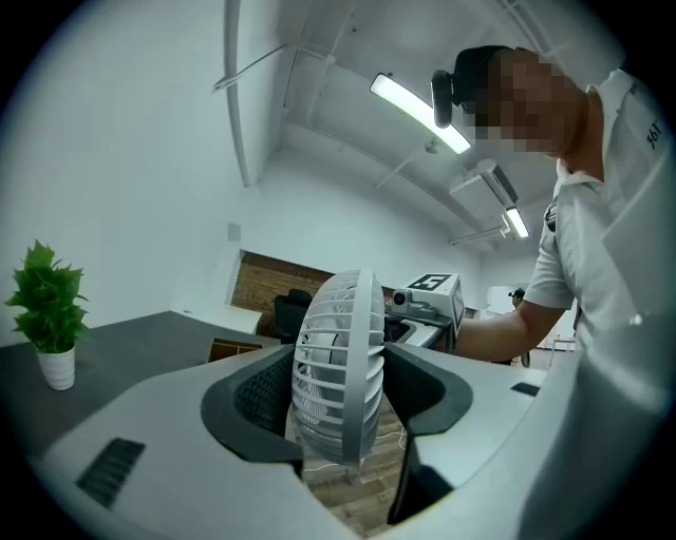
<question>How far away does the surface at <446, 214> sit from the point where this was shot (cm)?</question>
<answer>I'd say 280.8 cm.</answer>
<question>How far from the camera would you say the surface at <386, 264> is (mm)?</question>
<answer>Approximately 2476 mm.</answer>
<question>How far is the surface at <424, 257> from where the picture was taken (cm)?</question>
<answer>About 281.7 cm from the camera.</answer>
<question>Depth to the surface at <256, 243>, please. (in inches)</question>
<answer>It's roughly 71.8 in from the lens.</answer>
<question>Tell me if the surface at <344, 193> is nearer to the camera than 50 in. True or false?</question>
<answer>False</answer>
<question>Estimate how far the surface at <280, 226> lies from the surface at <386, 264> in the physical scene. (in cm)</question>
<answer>Somewhere around 166.3 cm.</answer>
